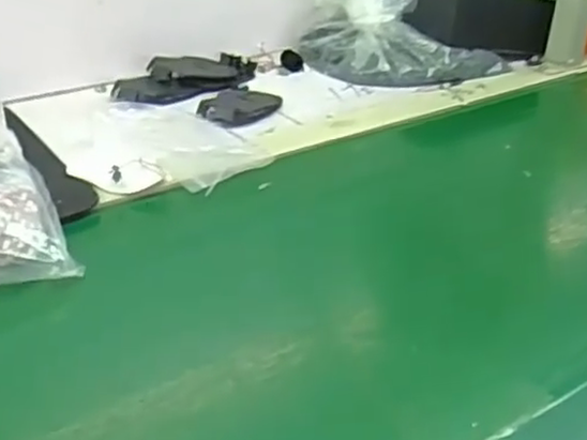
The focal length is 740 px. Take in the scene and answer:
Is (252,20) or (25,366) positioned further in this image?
(252,20)

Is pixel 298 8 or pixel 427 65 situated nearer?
pixel 427 65

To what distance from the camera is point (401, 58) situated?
3.226 ft

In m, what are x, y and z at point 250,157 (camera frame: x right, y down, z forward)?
(-0.043, -0.062, 0.740)

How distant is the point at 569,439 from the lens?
17.54 inches

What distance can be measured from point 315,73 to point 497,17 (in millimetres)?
266

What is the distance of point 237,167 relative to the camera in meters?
0.735

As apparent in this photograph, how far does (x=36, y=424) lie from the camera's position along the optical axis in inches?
25.27

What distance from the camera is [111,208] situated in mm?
694

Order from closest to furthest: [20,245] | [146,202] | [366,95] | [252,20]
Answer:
[20,245] < [146,202] < [366,95] < [252,20]

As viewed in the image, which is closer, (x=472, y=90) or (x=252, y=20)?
(x=472, y=90)

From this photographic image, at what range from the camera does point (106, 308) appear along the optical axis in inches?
27.30

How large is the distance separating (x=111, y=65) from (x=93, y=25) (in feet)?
0.190

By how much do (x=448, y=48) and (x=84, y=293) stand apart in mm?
597

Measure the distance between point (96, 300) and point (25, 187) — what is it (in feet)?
0.413

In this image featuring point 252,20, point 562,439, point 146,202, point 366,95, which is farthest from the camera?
point 252,20

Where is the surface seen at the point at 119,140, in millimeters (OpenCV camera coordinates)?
(-178, -81, 766)

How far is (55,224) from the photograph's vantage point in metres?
0.599

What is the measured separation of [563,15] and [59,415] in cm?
83.6

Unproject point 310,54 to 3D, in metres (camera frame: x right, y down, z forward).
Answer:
(0.023, -0.230, 1.029)

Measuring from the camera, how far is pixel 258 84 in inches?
38.47

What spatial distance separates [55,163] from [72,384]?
219 mm

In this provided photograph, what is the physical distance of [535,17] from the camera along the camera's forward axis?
3.408 ft
